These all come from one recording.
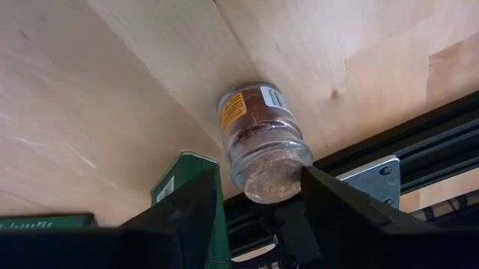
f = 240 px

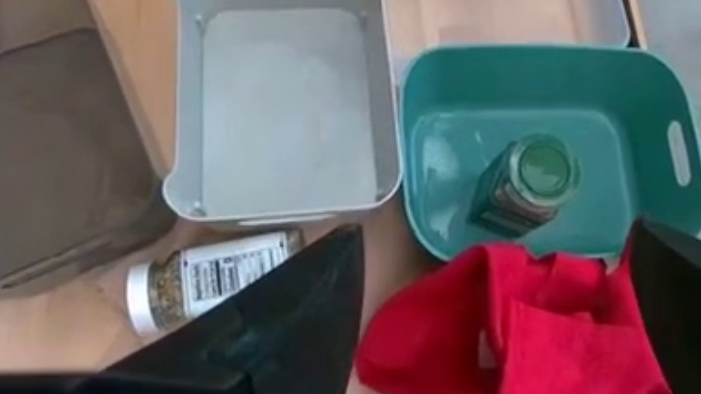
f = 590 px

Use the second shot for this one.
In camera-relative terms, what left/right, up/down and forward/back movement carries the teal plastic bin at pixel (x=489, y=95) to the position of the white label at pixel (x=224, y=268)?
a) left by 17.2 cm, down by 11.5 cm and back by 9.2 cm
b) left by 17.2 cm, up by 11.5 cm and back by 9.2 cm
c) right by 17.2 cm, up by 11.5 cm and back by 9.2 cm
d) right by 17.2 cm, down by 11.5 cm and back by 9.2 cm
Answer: a
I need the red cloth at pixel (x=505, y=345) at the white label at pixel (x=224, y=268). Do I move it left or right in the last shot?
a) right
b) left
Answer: b
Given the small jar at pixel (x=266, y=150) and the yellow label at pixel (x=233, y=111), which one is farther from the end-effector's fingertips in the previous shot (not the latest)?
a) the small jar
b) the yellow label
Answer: b
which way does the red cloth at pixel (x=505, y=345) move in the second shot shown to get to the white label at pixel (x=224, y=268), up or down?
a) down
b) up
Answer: b
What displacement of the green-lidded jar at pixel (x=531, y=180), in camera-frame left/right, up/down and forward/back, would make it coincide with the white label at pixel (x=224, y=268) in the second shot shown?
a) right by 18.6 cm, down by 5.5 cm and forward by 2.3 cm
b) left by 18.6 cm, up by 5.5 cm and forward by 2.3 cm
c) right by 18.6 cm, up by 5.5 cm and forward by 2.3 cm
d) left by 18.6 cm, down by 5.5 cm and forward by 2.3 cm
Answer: d
